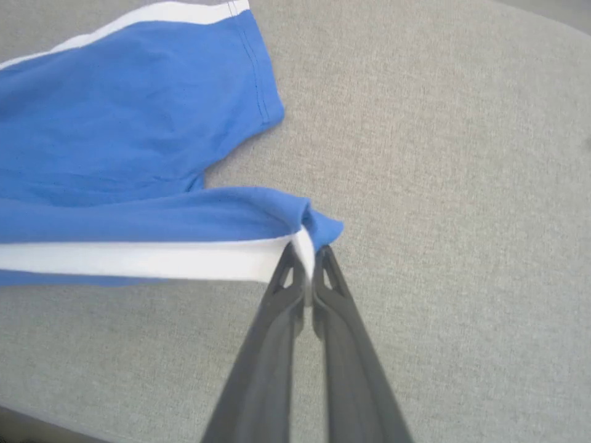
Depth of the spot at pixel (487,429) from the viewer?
Approximately 0.204 metres.
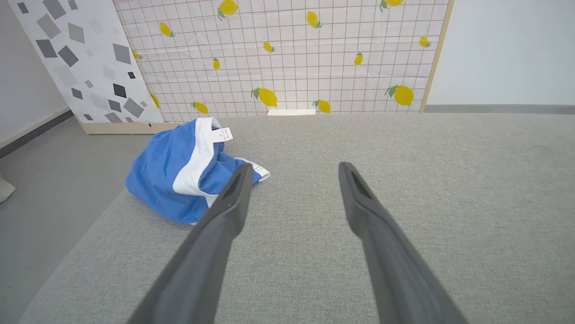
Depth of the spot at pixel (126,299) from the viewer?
Approximately 0.214 metres.
